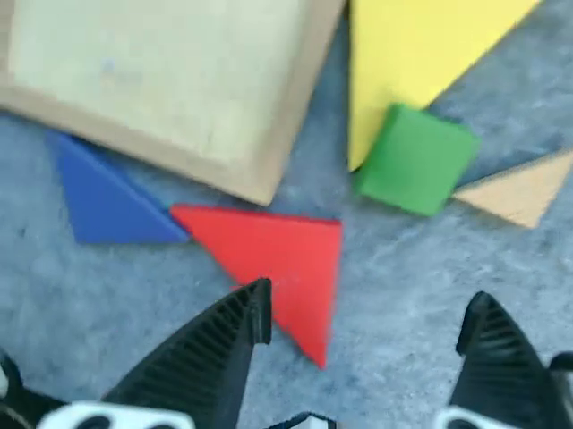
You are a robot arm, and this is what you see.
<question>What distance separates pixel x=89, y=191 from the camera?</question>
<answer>158 millimeters</answer>
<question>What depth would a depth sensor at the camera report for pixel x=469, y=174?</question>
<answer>157 millimeters</answer>
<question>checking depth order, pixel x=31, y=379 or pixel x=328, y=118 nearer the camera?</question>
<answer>Pixel x=328, y=118</answer>
